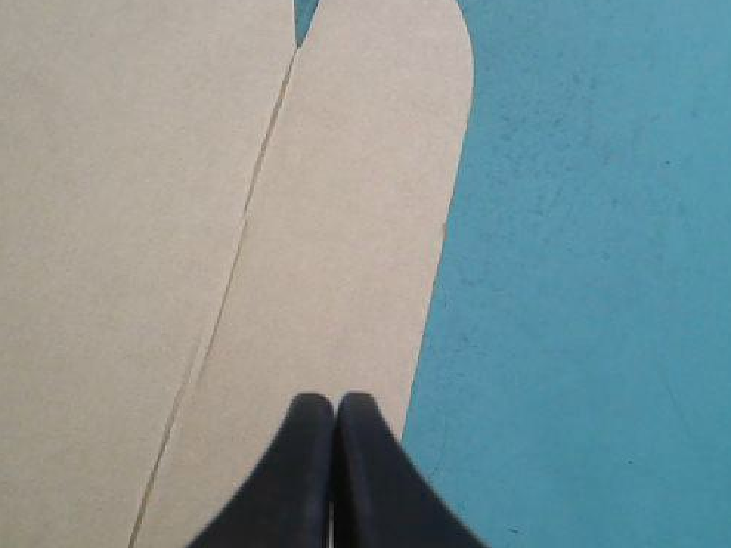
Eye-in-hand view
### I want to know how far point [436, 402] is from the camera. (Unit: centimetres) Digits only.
34.4

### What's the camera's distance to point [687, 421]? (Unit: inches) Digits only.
14.3

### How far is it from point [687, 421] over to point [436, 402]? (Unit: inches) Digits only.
4.8

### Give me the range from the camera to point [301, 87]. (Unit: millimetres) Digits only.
390

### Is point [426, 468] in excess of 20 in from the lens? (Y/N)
N

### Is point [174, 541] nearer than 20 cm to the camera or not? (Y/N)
N

